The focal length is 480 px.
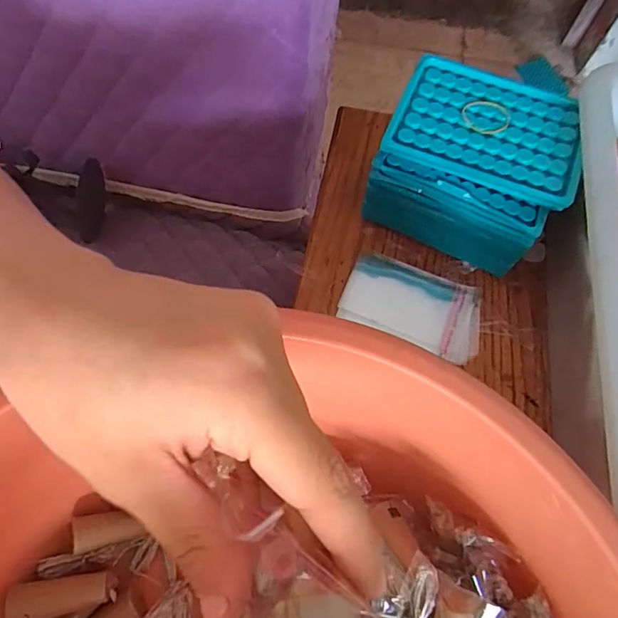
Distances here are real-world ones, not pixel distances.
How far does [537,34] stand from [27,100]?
56.69 inches

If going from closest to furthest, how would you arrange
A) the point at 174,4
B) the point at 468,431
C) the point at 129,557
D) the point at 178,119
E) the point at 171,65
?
the point at 468,431
the point at 129,557
the point at 174,4
the point at 171,65
the point at 178,119

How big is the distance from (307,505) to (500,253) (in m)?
0.312

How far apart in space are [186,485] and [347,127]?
1.353ft

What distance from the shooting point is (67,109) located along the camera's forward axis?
431 millimetres

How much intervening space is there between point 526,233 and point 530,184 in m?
0.039

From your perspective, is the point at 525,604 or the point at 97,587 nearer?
the point at 525,604

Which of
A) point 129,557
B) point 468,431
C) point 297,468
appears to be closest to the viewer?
point 297,468

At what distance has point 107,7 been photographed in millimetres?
349

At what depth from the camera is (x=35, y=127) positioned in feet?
1.500

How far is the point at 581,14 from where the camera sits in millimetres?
1298

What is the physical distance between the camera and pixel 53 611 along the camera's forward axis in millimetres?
260

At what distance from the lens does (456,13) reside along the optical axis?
139.3 centimetres

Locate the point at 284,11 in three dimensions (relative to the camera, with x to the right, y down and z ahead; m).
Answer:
(-0.017, -0.212, 0.338)

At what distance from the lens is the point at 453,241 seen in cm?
38.8

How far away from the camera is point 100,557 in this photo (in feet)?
0.947

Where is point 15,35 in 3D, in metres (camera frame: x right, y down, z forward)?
(-0.238, -0.221, 0.385)

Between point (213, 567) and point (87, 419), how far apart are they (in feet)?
0.161

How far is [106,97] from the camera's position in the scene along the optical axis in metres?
0.411

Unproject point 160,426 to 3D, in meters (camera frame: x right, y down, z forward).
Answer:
(-0.036, 0.028, 0.114)

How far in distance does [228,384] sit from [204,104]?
0.363 m

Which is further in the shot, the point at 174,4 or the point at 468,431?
the point at 174,4

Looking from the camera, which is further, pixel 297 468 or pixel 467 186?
pixel 467 186
